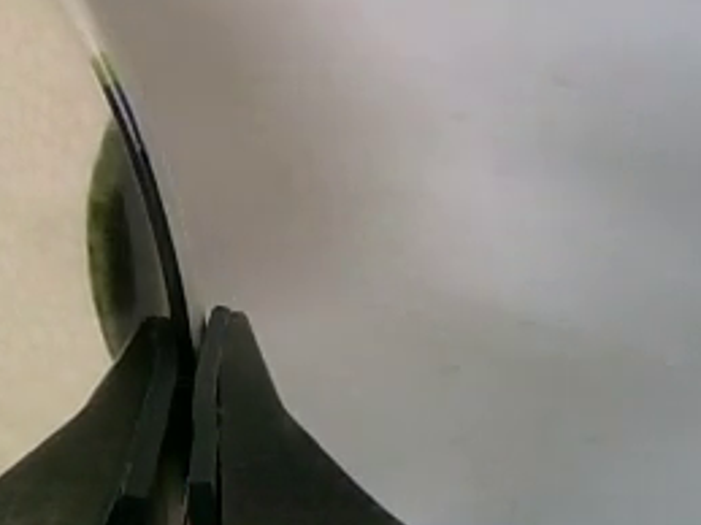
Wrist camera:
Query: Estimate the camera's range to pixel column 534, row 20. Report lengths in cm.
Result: It's 20.3 centimeters away.
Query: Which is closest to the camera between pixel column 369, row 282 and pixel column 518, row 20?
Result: The closer one is pixel column 518, row 20.
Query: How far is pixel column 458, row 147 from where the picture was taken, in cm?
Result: 21.7 centimeters, roughly.
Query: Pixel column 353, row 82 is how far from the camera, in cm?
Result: Estimated at 22.8 centimeters.
